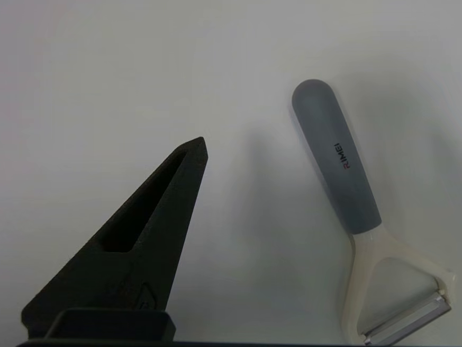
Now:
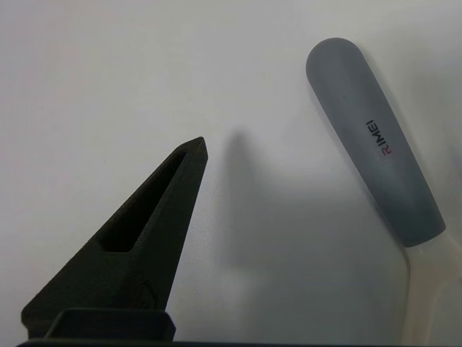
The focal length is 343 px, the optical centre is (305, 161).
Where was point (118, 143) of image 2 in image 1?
[115, 136]
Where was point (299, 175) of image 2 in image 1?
[270, 174]
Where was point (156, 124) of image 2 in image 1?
[151, 122]
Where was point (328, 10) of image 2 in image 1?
[301, 42]
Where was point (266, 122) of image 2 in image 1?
[246, 129]
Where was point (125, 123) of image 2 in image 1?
[122, 119]
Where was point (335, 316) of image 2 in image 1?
[292, 286]
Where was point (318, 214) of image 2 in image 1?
[284, 206]
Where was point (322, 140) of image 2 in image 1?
[290, 147]
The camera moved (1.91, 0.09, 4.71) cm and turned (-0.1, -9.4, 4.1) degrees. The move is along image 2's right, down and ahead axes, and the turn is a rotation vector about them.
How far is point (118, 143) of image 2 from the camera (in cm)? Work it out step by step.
Same point in image 1: (115, 136)
Lens distortion: small
Without the rotation = (115, 136) rotated by (0.1, 9.4, -4.1) degrees = (182, 148)
Parallax in x = 182 - 118 = 64 px
Pixels from centre = 182 - 305 = -123 px
Depth = (focal length * move right - pixels from centre * move ahead) / parallax = (343 * 1.91 - (-123) * 4.71) / 64 = (655.13 - (-579.33)) / 64 = 1234.46 / 64 = 19.3 cm
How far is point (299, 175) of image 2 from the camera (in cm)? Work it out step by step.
Same point in image 1: (270, 174)
Lens distortion: small
Without the rotation = (270, 174) rotated by (0.1, 9.4, -4.1) degrees = (327, 174)
Parallax in x = 327 - 299 = 28 px
Pixels from centre = 327 - 305 = 22 px
Depth = (focal length * move right - pixels from centre * move ahead) / parallax = (343 * 1.91 - 22 * 4.71) / 28 = (655.13 - 103.62) / 28 = 551.51 / 28 = 19.7 cm
